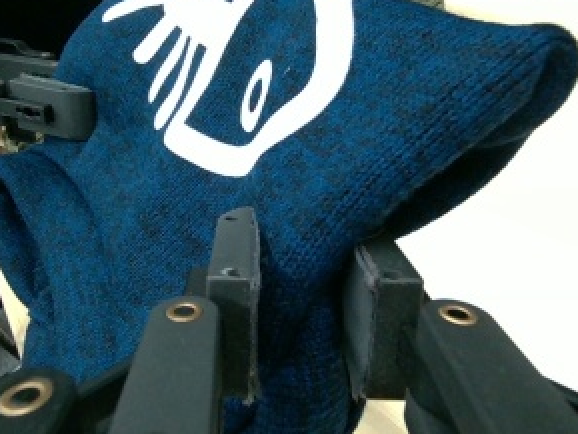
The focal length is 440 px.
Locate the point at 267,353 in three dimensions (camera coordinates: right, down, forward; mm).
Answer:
(-5, 28, 90)

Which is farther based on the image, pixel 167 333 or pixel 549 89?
pixel 549 89

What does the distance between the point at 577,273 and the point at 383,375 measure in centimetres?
24.5

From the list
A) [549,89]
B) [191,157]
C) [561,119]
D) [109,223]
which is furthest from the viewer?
[561,119]

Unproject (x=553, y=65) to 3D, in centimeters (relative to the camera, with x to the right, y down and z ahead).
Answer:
(4.7, -2.7, 8.1)

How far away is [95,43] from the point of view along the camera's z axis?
190mm

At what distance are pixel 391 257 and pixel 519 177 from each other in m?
0.280

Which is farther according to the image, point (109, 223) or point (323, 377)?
point (109, 223)

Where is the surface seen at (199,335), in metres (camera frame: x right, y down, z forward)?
(-0.013, 0.017, 0.062)

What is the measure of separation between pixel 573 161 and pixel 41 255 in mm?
334

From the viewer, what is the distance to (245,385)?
0.076 metres

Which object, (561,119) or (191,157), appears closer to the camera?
(191,157)

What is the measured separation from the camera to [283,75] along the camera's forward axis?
4.32 inches

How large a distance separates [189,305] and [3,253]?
15.4cm

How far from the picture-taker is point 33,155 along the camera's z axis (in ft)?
0.630

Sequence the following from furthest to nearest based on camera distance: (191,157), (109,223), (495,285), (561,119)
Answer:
(561,119) → (495,285) → (109,223) → (191,157)

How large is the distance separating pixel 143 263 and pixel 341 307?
7.1 centimetres

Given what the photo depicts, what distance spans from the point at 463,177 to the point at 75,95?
16.2cm

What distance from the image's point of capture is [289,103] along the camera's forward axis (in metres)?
0.104

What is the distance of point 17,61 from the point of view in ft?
0.705

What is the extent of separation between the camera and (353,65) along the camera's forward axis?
0.093 meters

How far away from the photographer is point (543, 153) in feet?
1.070

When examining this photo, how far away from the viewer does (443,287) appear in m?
0.294
